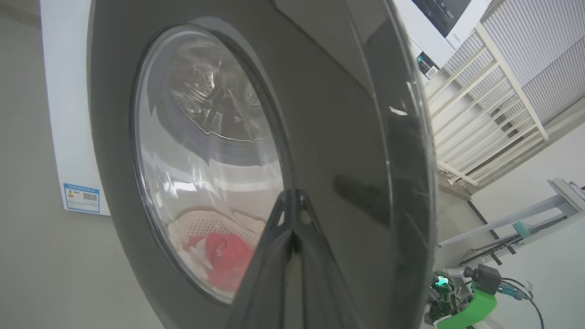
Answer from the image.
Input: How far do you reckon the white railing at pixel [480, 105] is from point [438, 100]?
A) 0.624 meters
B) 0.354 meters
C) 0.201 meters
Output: B
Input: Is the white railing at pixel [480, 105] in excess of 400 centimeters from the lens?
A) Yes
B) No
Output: B
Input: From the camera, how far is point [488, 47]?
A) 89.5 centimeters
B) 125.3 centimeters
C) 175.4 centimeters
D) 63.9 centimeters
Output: B
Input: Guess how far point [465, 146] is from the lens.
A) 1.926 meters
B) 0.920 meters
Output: A
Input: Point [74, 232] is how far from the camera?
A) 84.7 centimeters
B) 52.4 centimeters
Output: B
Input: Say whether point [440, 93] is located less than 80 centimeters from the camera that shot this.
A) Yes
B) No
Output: B
